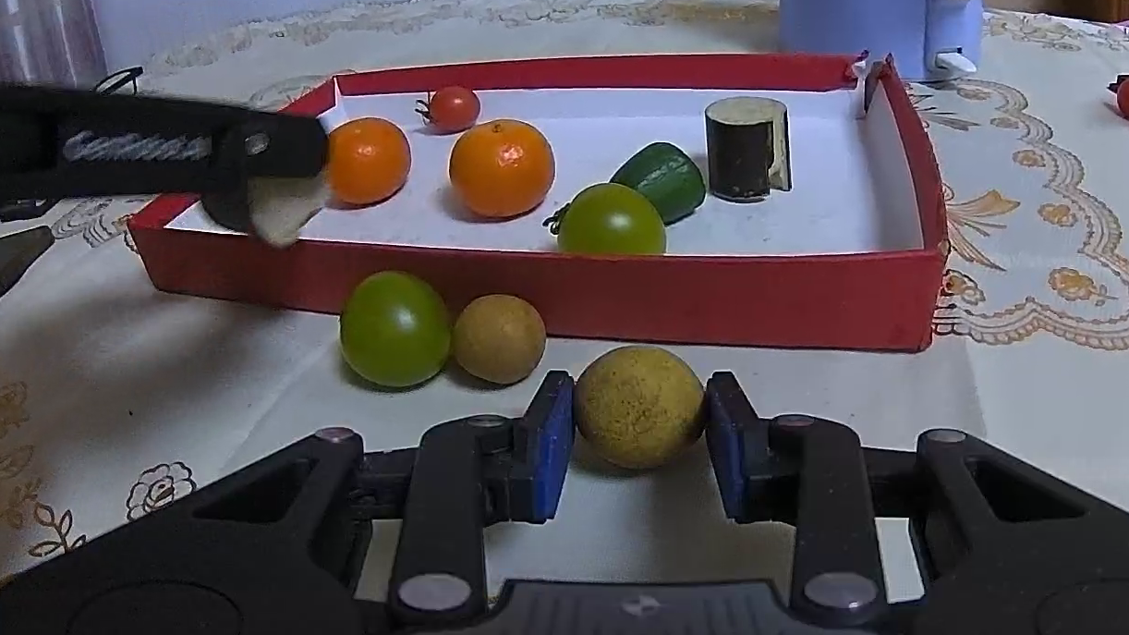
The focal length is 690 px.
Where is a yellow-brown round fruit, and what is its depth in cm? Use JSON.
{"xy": [638, 405], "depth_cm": 13.2}
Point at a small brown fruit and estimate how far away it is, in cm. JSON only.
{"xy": [500, 340], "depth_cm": 18.6}
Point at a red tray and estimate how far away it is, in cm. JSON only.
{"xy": [555, 297], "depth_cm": 19.9}
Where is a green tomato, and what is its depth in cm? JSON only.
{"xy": [395, 331], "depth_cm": 18.4}
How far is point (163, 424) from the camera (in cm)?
17.8
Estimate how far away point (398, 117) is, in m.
0.390
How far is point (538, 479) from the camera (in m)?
0.098
